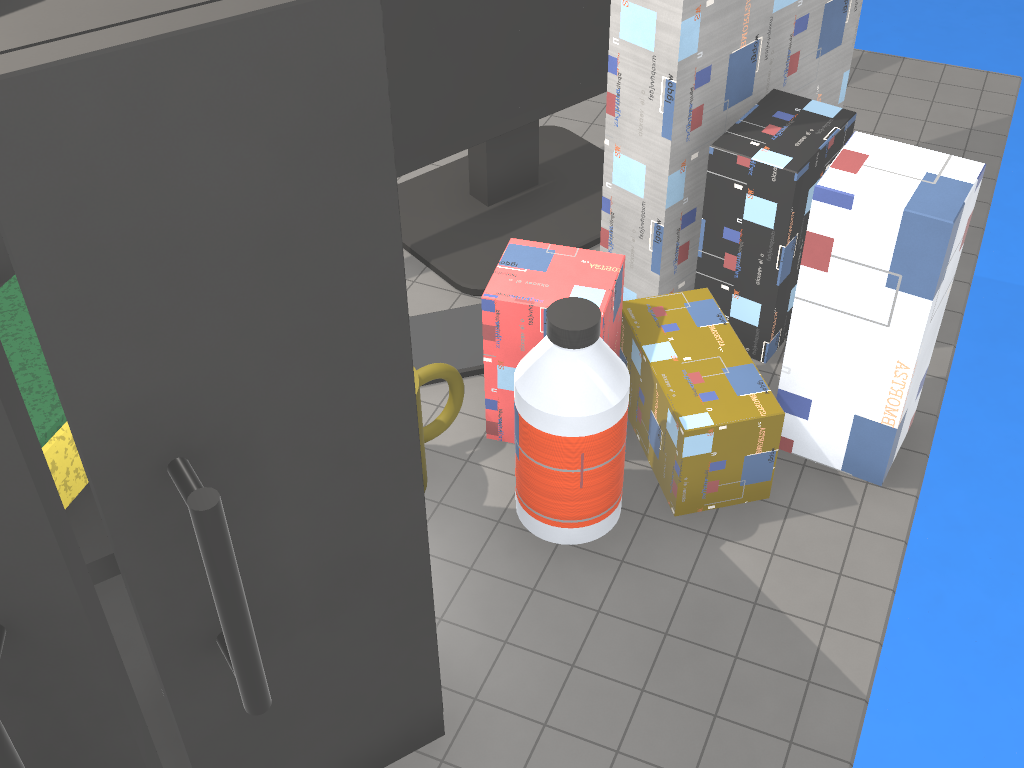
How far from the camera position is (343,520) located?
1.606 ft

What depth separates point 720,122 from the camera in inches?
32.04

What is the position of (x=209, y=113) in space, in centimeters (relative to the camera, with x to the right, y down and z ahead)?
(-9.0, -8.0, 35.5)

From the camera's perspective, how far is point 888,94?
1.154m

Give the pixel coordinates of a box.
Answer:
(871, 300)

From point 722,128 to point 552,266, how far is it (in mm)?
174

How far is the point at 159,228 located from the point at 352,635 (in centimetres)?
23.6

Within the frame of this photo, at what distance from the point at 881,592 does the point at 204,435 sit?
43.9 cm

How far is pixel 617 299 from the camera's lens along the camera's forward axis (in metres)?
0.752

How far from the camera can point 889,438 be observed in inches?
29.00

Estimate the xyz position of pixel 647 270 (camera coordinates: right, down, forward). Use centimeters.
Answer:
(9.7, -8.2, 86.0)

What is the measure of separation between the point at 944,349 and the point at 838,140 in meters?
0.181

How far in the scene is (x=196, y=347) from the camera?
1.313ft

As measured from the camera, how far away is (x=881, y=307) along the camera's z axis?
26.94 inches

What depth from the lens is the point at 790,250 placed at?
2.627 feet

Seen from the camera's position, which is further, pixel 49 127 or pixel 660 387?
pixel 660 387

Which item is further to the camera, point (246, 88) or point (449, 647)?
point (449, 647)

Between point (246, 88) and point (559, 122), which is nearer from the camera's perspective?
point (246, 88)
